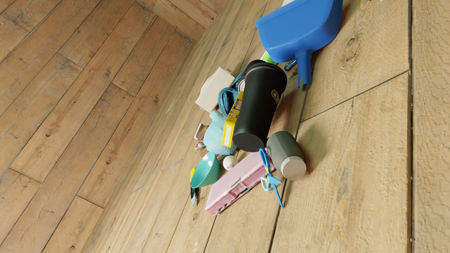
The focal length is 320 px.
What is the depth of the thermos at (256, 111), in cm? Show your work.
Edge pixels: (268, 62), (251, 152)
True span across the view ≈ 21.3 cm
Apparent span = √((268 - 251)² + (152 - 62)²) = 92 px
Distance from the camera = focal length · true span / apparent span = 320 · 21.3 / 92 = 74.1 cm
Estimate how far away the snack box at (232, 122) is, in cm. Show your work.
Edge pixels: (239, 91), (226, 146)
True span across the view ≈ 14.4 cm
Apparent span = √((239 - 226)² + (146 - 91)²) = 57 px
Distance from the camera = focal length · true span / apparent span = 320 · 14.4 / 57 = 80.8 cm
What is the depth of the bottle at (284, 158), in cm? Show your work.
Edge pixels: (275, 132), (298, 179)
True span across the view ≈ 10.0 cm
Apparent span = √((298 - 275)² + (179 - 132)²) = 52 px
Distance from the camera = focal length · true span / apparent span = 320 · 10.0 / 52 = 61.5 cm
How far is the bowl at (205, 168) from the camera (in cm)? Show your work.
Edge pixels: (217, 158), (191, 187)
True span across the view ≈ 11.3 cm
Apparent span = √((217 - 191)² + (187 - 158)²) = 39 px
Distance from the camera = focal length · true span / apparent span = 320 · 11.3 / 39 = 92.7 cm
